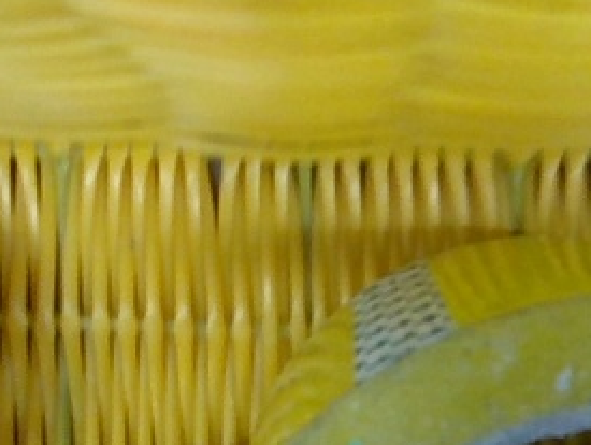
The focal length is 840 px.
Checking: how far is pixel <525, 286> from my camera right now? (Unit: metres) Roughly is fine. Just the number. 0.11
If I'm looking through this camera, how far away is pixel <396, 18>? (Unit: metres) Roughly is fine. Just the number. 0.12
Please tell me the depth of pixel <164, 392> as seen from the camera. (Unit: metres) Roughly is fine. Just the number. 0.17
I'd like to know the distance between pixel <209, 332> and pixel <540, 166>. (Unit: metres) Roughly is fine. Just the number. 0.07
